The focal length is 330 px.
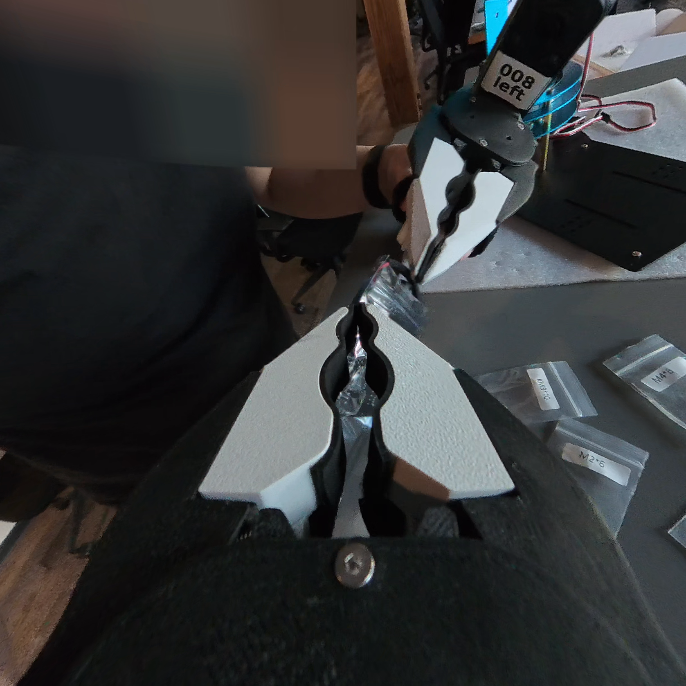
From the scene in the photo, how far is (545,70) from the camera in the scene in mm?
194

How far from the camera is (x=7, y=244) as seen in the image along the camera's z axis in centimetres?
21.4

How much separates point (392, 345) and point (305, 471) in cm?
5.0

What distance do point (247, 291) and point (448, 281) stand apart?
8.46 inches

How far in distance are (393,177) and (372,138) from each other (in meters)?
3.536

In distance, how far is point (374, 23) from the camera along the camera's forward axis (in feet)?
8.695

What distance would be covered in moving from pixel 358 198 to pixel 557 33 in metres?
0.209

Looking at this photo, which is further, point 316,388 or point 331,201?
point 331,201

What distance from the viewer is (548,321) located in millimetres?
233

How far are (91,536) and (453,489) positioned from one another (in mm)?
2008

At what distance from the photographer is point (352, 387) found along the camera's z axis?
0.571 feet

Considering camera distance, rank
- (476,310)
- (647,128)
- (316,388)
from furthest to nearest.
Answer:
(647,128) > (476,310) > (316,388)

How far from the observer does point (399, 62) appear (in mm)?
2817

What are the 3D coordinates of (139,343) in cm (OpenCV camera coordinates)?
(-17.0, 0.0, 28.7)

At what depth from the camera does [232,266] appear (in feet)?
1.146

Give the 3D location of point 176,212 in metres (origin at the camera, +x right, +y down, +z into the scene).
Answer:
(-0.143, -0.114, 0.290)

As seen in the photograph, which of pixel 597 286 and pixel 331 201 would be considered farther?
pixel 331 201

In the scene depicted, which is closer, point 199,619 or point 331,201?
point 199,619

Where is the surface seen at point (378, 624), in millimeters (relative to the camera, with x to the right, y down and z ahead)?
(5, 38, 45)

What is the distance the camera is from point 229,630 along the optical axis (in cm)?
4.6

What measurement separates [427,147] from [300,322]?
5.746 feet

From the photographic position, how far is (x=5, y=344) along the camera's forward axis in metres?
0.229

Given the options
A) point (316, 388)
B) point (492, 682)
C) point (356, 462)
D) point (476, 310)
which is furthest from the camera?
point (476, 310)
